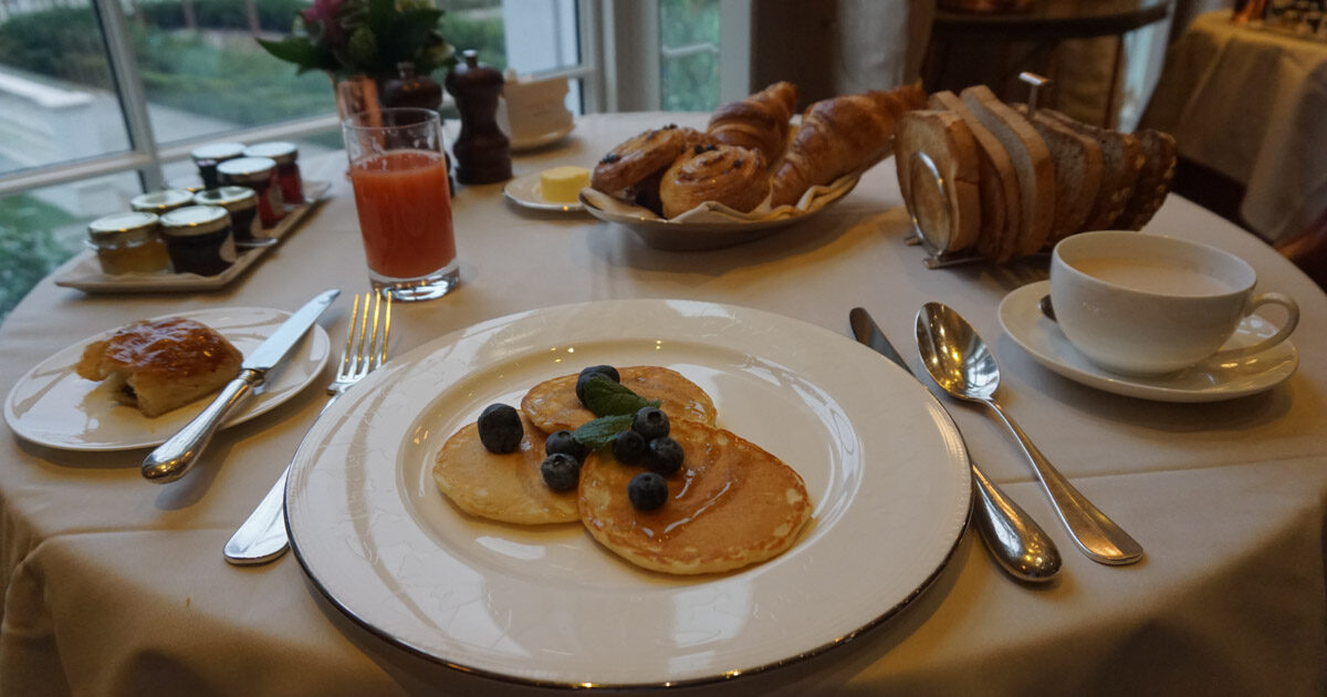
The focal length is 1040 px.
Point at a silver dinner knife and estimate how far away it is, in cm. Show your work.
Location: (991, 502)
Edge pixels: (854, 308), (1047, 579)
Size in the image = √((1047 − 854)² + (579 − 308)²) = 333 px
Actual size ≈ 14.2 cm
Depth = focal length × actual size / size in the image = 1040 × 14.2 / 333 = 44.3 cm
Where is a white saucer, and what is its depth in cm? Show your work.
Location: (1148, 387)
Edge pixels: (1004, 332), (1283, 380)
Size in the image = √((1283 − 1004)² + (380 − 332)²) = 283 px
Actual size ≈ 15.0 cm
Depth = focal length × actual size / size in the image = 1040 × 15.0 / 283 = 55.1 cm
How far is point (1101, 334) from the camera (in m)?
0.55
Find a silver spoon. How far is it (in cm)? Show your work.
Location: (981, 385)
Edge pixels: (922, 305), (1121, 563)
Size in the image = √((1121 − 922)² + (563 − 305)²) = 326 px
Actual size ≈ 17.7 cm
Depth = focal length × actual size / size in the image = 1040 × 17.7 / 326 = 56.5 cm
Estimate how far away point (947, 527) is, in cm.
42.6
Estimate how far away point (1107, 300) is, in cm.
53.6
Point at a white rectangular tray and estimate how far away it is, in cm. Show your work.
Location: (179, 281)
Edge pixels: (58, 284), (331, 186)
Size in the image = √((331 − 58)² + (284 − 186)²) = 290 px
Actual size ≈ 19.8 cm
Depth = focal length × actual size / size in the image = 1040 × 19.8 / 290 = 71.0 cm
